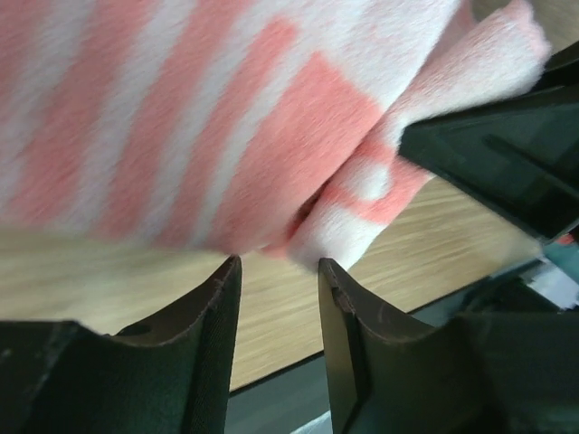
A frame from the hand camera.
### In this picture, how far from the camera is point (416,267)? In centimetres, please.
29 centimetres.

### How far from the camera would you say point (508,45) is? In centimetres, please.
I'd say 13 centimetres.

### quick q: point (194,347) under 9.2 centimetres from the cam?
Yes.

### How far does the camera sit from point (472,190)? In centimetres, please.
Estimated at 15 centimetres.

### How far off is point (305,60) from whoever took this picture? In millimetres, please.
Approximately 110 millimetres.

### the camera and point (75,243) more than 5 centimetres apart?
Yes.

